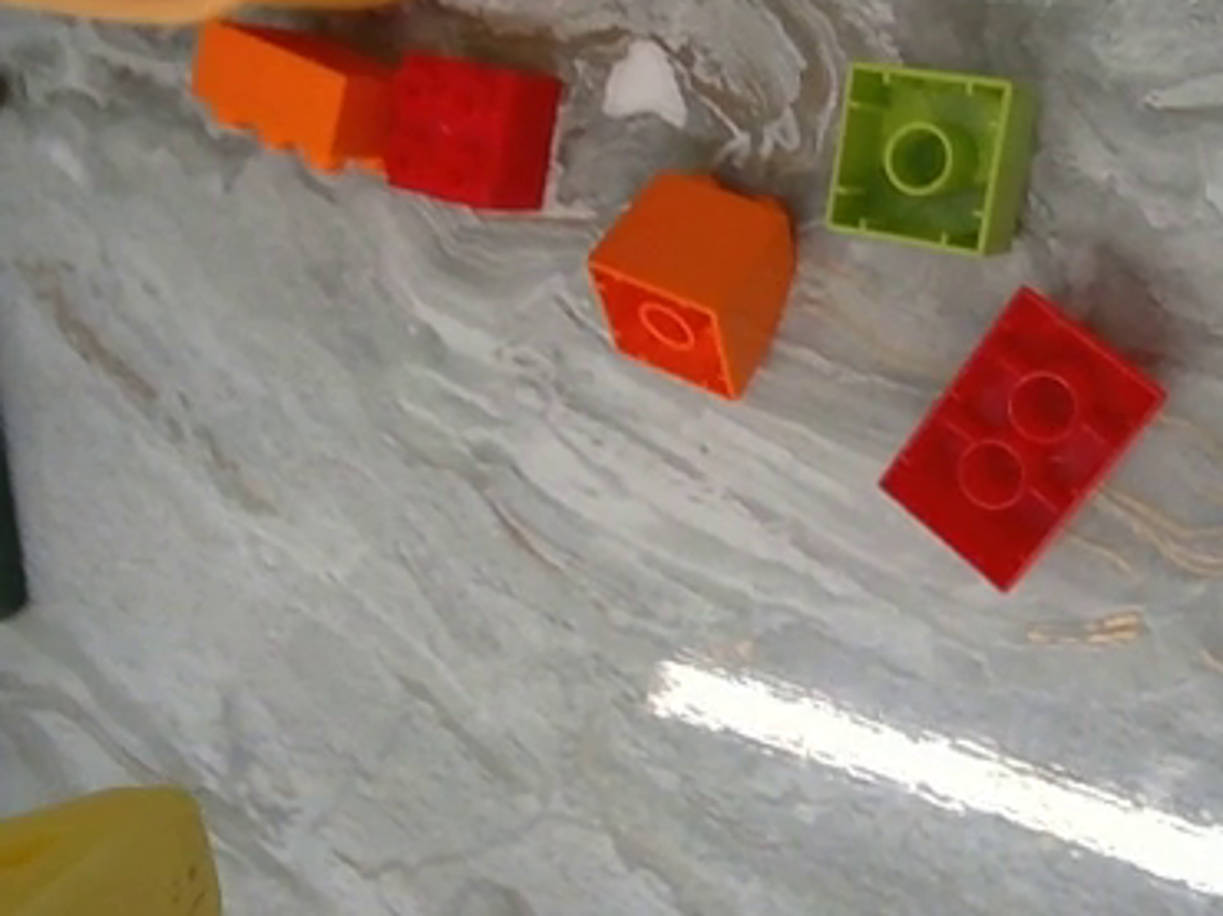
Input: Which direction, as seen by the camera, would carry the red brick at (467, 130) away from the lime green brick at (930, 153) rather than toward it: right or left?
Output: left
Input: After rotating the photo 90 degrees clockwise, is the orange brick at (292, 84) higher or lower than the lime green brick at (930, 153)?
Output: higher
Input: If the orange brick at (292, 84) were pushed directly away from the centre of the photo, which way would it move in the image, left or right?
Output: left
